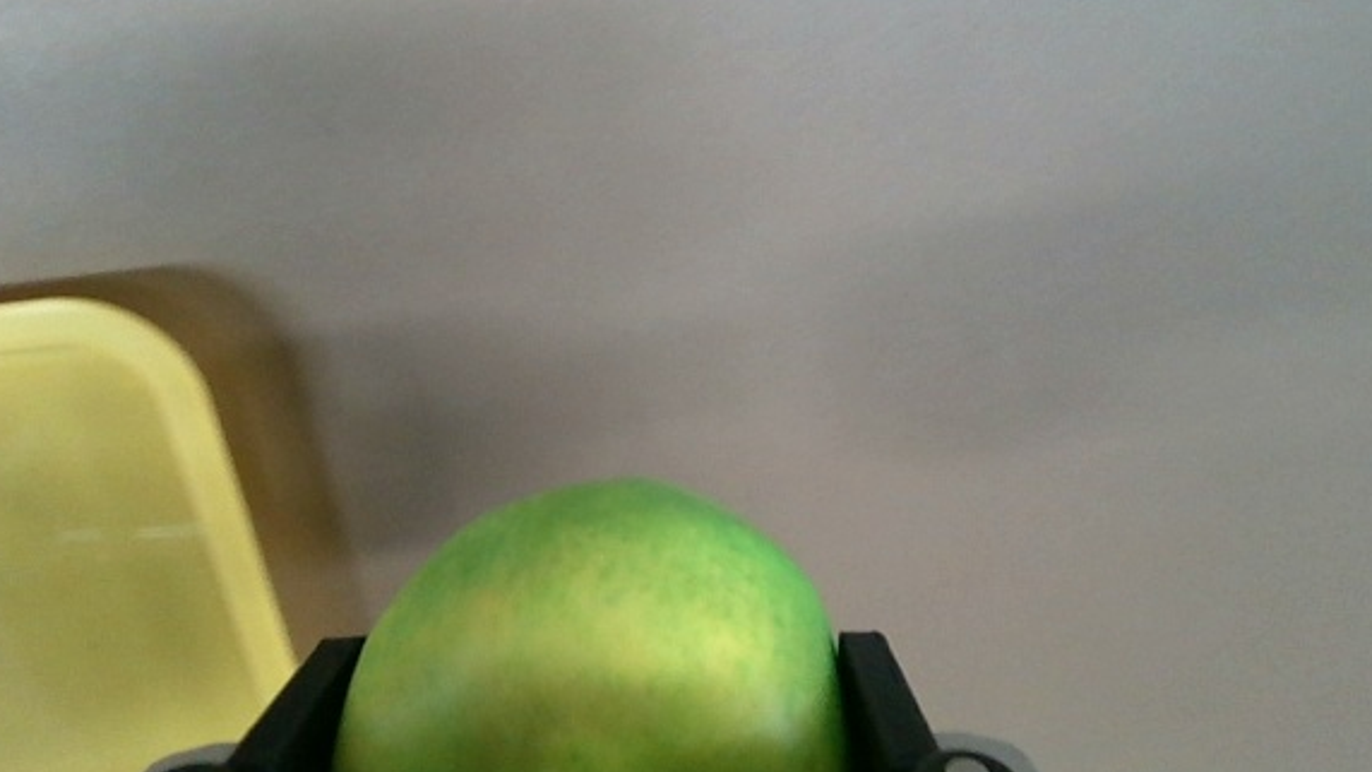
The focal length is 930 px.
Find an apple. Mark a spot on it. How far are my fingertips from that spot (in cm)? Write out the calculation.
Where the fingertips would meet: at (602, 662), depth ≈ 16.4 cm
Apple: at (599, 645), depth ≈ 11.8 cm
Ahead = object depth − fingertip depth = 11.8 − 16.4 = -4.6 cm
Right of the fingertips ≈ 0.3 cm
Down from the fingertips ≈ -1.9 cm
Distance = √(ahead² + right² + down²) = √((-4.6)² + 0.3² + (-1.9)²) = 5.0 cm
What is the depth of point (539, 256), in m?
0.295
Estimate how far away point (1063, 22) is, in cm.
27.5
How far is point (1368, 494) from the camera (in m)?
0.344
